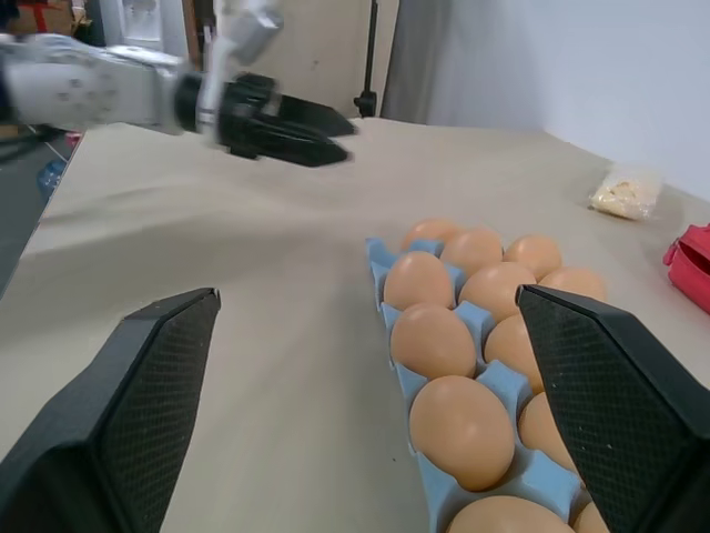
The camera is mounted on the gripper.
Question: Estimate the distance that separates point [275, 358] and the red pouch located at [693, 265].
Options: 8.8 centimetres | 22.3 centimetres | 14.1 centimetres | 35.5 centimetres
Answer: 35.5 centimetres

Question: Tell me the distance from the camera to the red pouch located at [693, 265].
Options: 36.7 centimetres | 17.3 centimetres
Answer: 36.7 centimetres

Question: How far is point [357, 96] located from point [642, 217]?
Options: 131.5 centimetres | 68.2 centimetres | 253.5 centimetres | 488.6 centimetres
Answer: 68.2 centimetres

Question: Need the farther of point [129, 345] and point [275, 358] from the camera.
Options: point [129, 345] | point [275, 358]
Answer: point [275, 358]

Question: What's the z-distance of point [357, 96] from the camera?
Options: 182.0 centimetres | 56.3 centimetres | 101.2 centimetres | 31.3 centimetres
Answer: 101.2 centimetres

